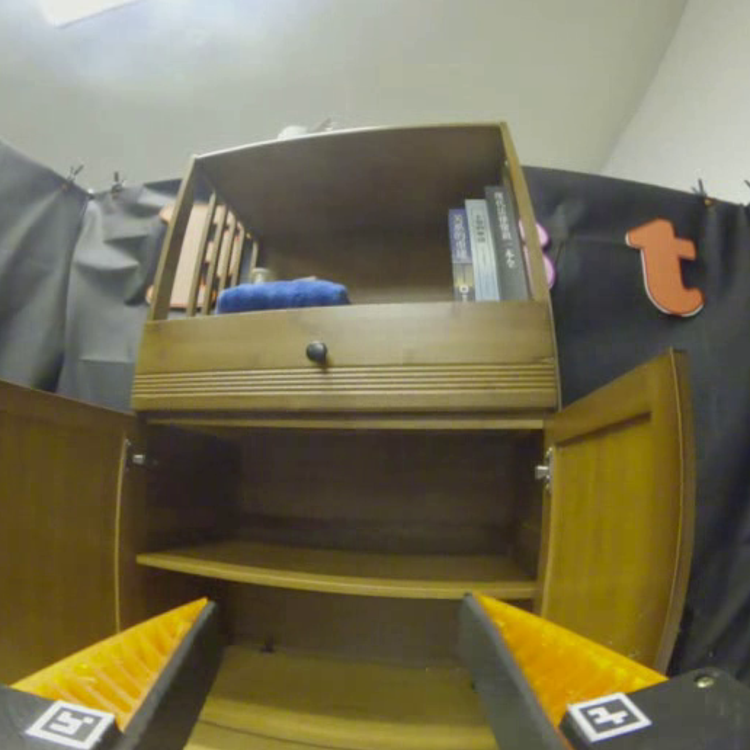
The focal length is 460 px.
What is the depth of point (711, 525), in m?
0.720
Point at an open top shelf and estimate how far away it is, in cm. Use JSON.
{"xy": [348, 191], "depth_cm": 88.2}
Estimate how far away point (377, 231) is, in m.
1.010
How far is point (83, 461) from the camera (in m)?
0.508
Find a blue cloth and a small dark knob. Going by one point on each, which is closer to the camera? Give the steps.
Blue cloth: pixel (279, 295), depth ≈ 62.2 cm
Small dark knob: pixel (317, 352), depth ≈ 54.9 cm
Comparison: 54.9 < 62.2
Answer: small dark knob
